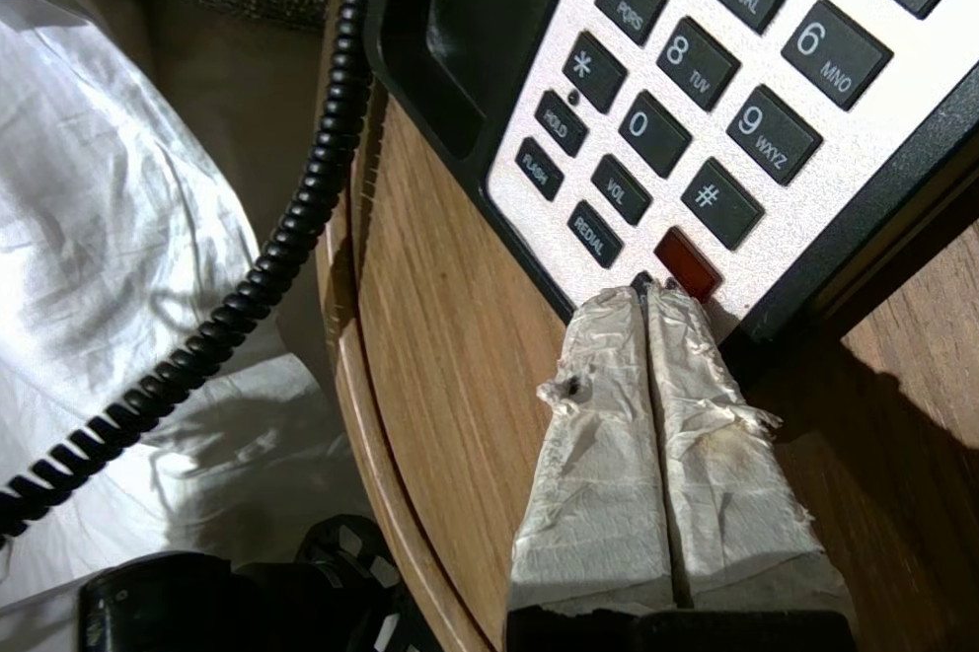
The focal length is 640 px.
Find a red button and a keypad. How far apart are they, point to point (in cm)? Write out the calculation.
Red button: pixel (688, 264), depth: about 12.4 cm
Keypad: pixel (701, 116), depth: about 11.4 cm
Gap in the image plane: about 2.6 cm
Depth gap = 12.4 - 11.4 = 1.0 cm
Total distance = sqrt(gap in the image plane^2 + depth gap^2) = sqrt(2.6^2 + 1.0^2) = 2.8 cm
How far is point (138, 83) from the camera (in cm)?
32.0
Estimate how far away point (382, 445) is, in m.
0.266
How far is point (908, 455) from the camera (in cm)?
13.6
